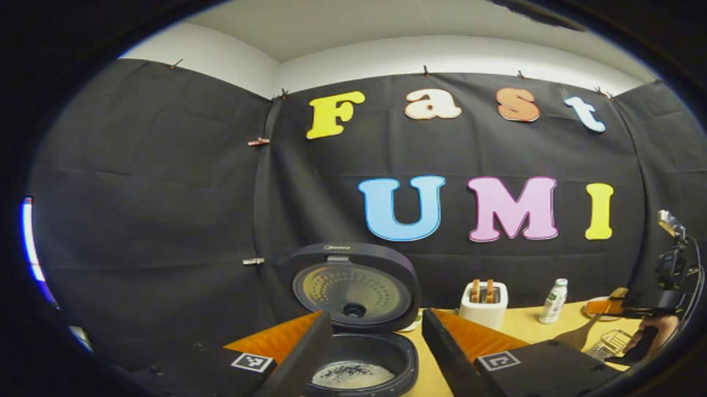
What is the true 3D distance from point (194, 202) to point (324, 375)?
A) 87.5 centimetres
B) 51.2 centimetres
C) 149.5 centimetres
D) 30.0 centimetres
A
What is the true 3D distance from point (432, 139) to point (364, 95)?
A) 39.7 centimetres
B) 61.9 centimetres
A
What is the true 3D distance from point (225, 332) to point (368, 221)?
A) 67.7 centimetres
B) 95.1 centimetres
B
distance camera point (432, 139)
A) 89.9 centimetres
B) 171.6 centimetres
A
